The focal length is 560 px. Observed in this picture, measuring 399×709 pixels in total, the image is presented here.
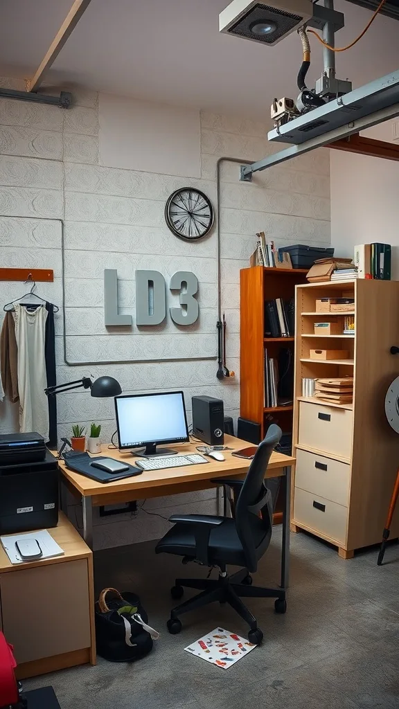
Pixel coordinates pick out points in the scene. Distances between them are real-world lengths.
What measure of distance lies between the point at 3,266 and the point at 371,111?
228 centimetres

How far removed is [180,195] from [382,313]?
1.64 metres

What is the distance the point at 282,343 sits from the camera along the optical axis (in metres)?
4.50

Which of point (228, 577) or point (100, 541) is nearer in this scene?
point (228, 577)

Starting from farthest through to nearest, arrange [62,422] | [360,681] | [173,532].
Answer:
[62,422]
[173,532]
[360,681]

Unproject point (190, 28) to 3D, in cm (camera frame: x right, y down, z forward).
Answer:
(-5, -171, 295)

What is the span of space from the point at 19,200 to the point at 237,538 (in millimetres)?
2413

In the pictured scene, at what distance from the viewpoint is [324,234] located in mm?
4695

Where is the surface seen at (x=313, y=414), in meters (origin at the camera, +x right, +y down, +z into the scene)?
(0.81, 0.43, 4.01)

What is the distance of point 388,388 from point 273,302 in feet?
3.48

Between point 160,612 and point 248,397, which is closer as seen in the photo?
point 160,612

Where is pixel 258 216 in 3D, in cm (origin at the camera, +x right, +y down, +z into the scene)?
(46, -108, 440)

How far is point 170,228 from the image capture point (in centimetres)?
402

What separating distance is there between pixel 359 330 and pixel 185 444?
1351 millimetres

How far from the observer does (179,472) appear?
9.75ft

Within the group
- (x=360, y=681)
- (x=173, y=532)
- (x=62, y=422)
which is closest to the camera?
(x=360, y=681)

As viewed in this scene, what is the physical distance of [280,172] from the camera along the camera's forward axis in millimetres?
4477

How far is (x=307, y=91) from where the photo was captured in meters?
2.54

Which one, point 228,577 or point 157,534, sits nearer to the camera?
point 228,577

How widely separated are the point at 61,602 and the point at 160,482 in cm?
71

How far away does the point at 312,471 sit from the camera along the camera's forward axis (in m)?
3.99

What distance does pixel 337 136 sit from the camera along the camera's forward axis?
2834 millimetres

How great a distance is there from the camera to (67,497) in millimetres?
3691
